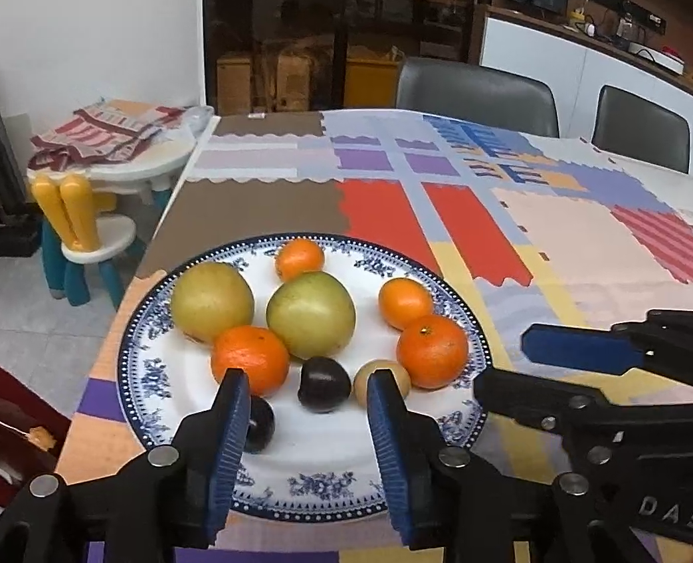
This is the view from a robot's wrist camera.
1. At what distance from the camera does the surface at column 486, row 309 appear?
28.9 centimetres
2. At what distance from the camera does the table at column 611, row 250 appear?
38.4 centimetres
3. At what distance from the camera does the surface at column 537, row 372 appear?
24.3 centimetres
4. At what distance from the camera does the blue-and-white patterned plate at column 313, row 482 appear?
16.6 centimetres
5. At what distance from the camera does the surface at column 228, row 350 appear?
19.0 centimetres
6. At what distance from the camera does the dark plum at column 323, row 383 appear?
19.8 centimetres
